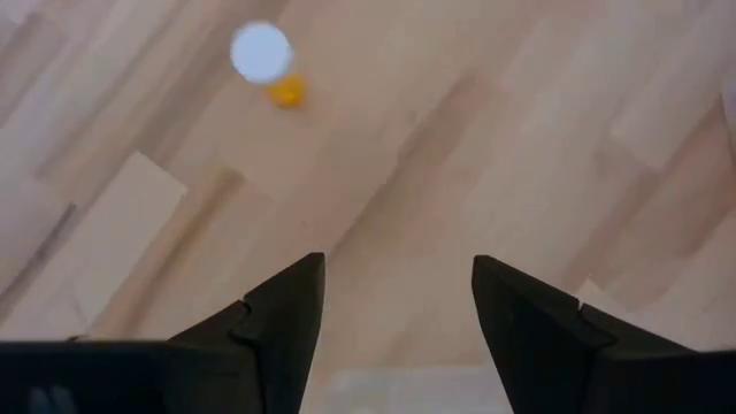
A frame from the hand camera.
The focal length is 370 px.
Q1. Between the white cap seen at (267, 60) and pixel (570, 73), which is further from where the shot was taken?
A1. pixel (570, 73)

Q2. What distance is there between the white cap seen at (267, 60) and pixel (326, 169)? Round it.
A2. about 8 cm

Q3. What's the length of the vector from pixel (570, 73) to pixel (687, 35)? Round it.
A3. about 8 cm

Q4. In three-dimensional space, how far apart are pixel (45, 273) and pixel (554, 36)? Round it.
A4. about 34 cm

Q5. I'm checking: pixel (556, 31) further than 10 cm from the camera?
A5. yes

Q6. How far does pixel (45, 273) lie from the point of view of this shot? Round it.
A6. about 23 cm

